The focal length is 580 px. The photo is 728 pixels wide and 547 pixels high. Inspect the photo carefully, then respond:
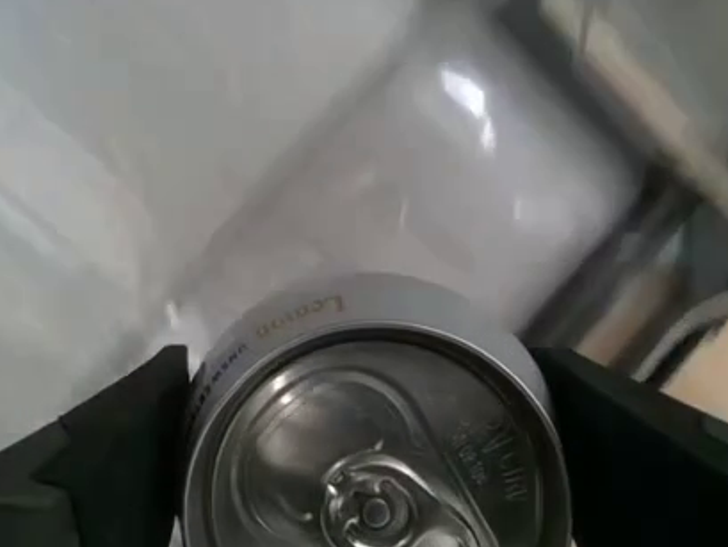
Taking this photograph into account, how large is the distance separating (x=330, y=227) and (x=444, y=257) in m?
0.068

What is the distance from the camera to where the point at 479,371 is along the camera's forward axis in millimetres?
89

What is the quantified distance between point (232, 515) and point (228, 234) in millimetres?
228

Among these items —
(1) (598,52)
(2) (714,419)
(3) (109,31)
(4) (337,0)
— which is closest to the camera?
(2) (714,419)

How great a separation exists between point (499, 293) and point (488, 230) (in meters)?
0.037

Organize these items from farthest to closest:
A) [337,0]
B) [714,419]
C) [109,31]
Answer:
[337,0], [109,31], [714,419]

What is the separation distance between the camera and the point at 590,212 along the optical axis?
0.356 m

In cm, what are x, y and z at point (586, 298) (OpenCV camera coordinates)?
(12.8, 1.5, 35.3)

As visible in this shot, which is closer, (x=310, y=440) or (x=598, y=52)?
(x=310, y=440)

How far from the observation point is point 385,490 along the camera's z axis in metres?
0.087

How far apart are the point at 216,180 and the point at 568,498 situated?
0.245 metres

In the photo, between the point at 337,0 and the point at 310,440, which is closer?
the point at 310,440

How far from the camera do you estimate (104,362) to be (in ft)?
0.939

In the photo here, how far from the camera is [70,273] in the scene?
0.278 m

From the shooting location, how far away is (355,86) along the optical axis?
1.018ft

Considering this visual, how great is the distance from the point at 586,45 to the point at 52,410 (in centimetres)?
35.1

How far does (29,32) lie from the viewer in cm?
26.3

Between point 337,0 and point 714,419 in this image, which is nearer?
point 714,419

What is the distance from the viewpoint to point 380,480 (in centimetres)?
8.7

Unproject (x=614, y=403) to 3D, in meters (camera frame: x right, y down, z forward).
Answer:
(0.034, 0.018, 0.083)

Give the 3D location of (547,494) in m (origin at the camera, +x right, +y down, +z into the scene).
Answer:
(0.027, 0.033, 0.090)

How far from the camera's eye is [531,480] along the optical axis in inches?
3.54
